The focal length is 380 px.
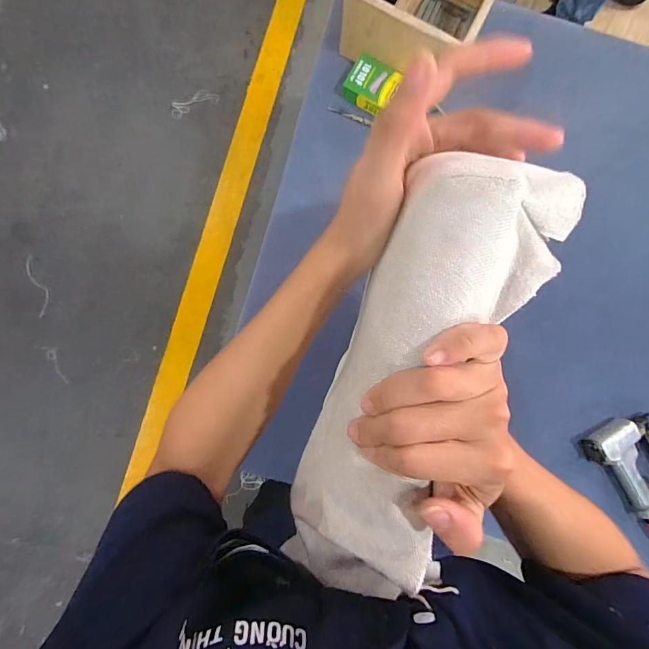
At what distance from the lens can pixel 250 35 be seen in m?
1.49

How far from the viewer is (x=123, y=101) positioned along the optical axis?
1.44 meters

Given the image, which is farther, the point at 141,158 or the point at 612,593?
the point at 141,158

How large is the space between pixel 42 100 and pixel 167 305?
92.8 centimetres

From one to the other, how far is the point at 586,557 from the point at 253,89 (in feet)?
5.60

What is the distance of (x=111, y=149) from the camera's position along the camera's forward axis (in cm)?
142.5

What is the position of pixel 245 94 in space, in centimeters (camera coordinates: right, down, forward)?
(-30.8, -89.7, 151.8)

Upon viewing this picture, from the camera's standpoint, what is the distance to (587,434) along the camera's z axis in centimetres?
69.3

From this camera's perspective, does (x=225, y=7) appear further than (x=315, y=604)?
Yes

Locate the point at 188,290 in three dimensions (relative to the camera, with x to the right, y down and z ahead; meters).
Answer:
(-0.510, -0.125, 1.438)

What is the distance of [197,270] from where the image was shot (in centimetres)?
145.0

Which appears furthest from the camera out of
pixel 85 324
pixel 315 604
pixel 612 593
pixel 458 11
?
pixel 85 324

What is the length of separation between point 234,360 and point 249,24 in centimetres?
168.9

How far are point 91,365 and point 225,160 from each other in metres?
0.94

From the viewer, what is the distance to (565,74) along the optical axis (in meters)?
0.78

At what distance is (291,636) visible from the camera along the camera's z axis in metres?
0.21

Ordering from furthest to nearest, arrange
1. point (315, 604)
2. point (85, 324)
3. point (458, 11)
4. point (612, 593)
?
1. point (85, 324)
2. point (458, 11)
3. point (612, 593)
4. point (315, 604)

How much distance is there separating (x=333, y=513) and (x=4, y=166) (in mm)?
1879

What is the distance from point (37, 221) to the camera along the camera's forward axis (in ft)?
4.76

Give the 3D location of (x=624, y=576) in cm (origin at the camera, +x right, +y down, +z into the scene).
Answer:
(25.1, 21.1, 31.0)

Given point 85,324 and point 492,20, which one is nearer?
point 492,20

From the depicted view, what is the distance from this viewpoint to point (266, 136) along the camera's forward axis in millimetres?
1506

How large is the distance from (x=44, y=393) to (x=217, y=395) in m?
1.52
